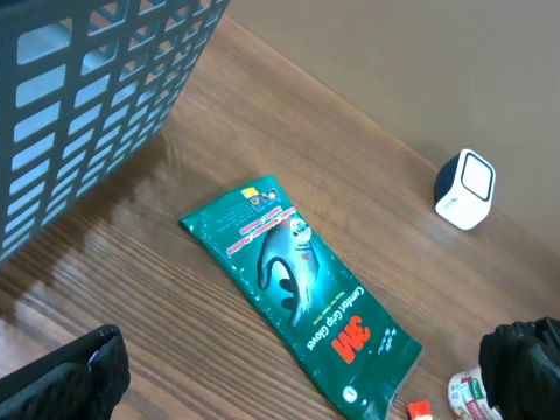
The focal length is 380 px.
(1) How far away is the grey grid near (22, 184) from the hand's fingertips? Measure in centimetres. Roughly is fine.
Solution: About 22 cm.
